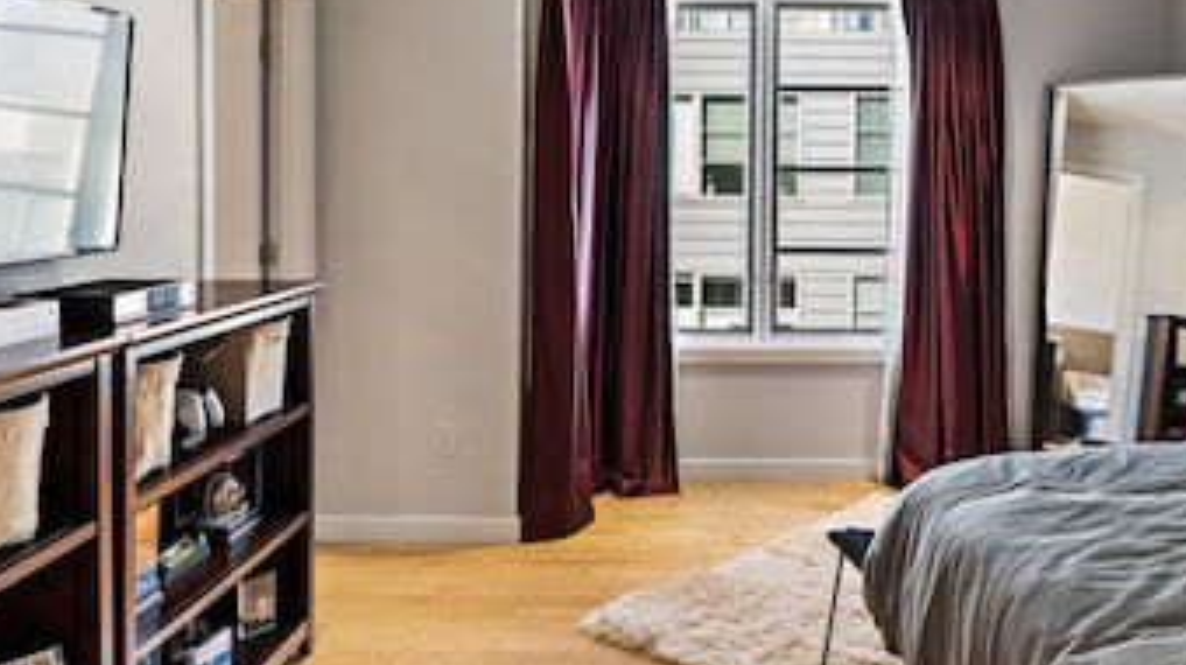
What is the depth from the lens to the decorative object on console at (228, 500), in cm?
268.5
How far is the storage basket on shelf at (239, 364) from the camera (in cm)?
265.4
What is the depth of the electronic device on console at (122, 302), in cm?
205.7
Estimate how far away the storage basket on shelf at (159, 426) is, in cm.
219.3
